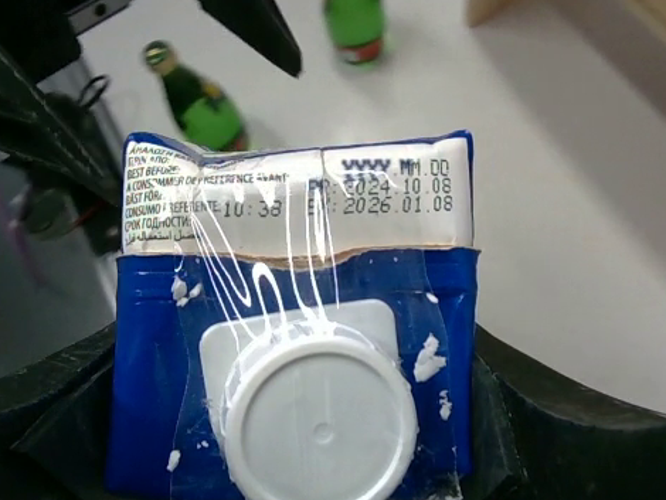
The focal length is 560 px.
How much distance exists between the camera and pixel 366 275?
0.095 metres

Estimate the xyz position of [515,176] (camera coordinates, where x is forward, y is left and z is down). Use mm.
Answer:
(594, -194, -79)

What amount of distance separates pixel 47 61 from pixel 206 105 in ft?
1.068

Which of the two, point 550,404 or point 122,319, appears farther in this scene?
point 122,319

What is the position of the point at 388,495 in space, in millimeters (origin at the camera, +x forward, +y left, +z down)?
(84, -8, 36)

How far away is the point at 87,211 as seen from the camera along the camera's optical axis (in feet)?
2.166

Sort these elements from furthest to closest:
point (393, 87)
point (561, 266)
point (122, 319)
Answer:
point (393, 87) > point (561, 266) > point (122, 319)

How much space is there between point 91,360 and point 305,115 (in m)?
0.589

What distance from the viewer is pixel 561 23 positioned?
62.9cm

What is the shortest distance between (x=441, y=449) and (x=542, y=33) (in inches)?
25.47

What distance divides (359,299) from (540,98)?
590mm

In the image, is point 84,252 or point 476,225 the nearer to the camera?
point 476,225

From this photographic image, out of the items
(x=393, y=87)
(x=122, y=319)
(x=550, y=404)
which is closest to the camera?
(x=550, y=404)

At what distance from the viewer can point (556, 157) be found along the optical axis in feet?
1.939

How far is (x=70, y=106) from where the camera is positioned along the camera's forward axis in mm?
617

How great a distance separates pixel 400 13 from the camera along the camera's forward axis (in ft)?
2.190

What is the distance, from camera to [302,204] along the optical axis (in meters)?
0.096

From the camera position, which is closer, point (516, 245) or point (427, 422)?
point (427, 422)

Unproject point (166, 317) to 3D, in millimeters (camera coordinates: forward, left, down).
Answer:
(94, 28, 11)

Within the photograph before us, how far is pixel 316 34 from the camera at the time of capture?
679 mm

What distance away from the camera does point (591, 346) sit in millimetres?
539

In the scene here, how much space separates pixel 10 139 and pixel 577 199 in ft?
1.733
